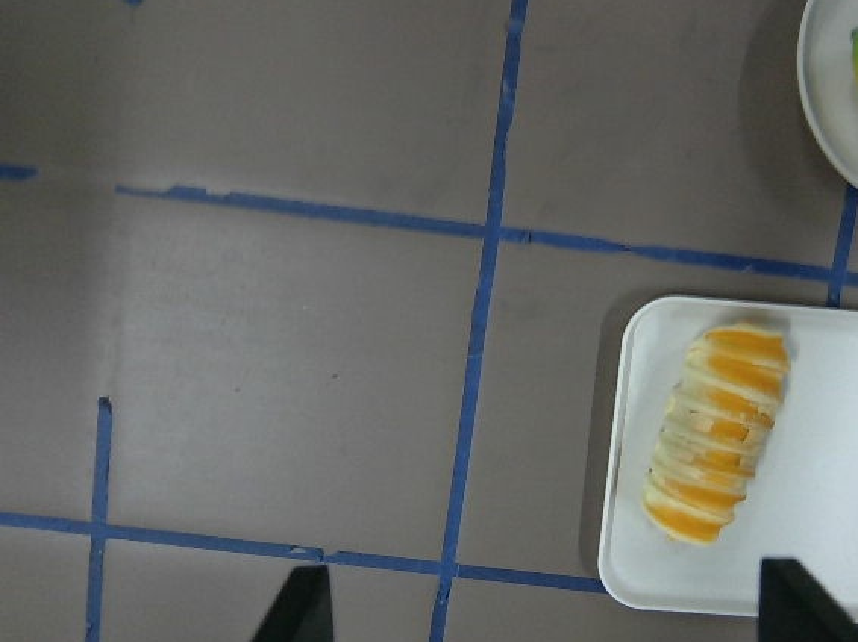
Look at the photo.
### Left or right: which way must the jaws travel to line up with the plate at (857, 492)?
right

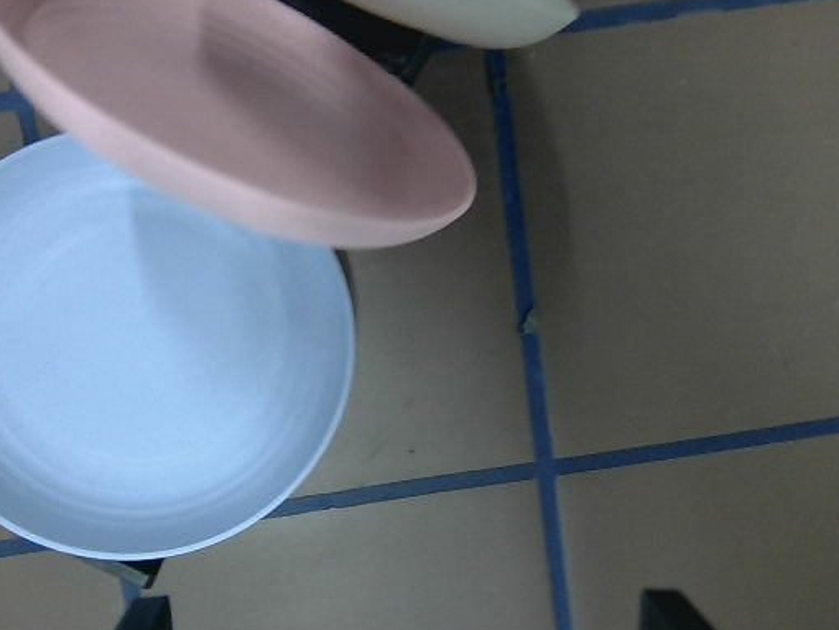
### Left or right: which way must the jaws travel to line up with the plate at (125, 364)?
left

